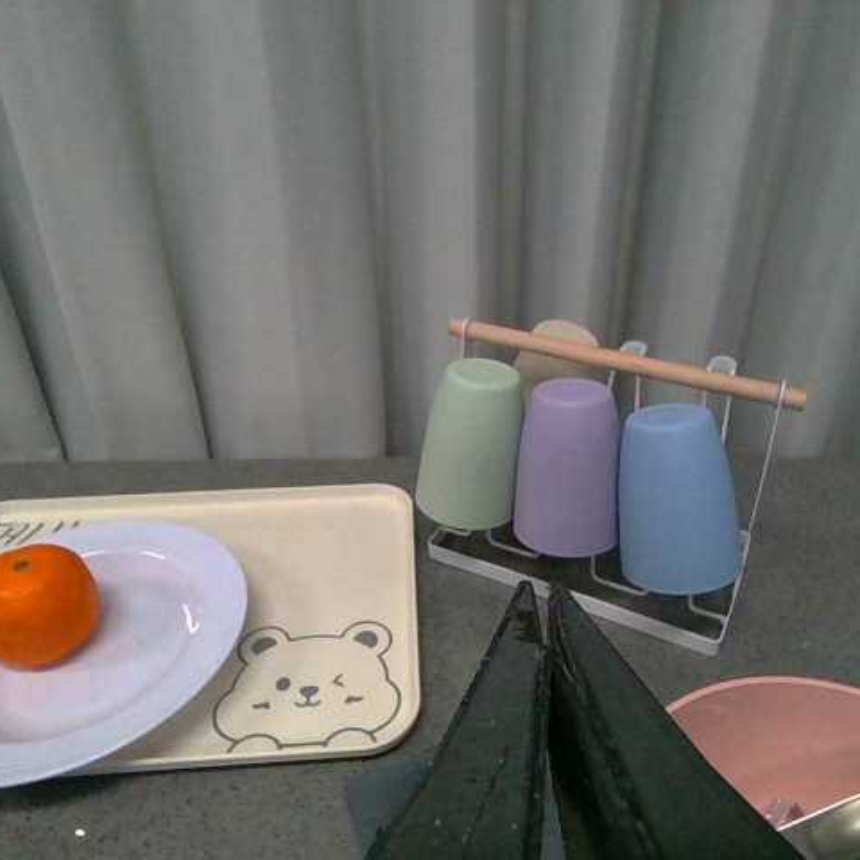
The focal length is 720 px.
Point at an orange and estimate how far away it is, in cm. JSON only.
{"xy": [34, 599], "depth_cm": 44.0}
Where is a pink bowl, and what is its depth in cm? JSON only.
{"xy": [810, 742], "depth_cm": 35.2}
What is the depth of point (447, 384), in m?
0.492
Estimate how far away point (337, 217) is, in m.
0.599
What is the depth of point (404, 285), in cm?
65.0
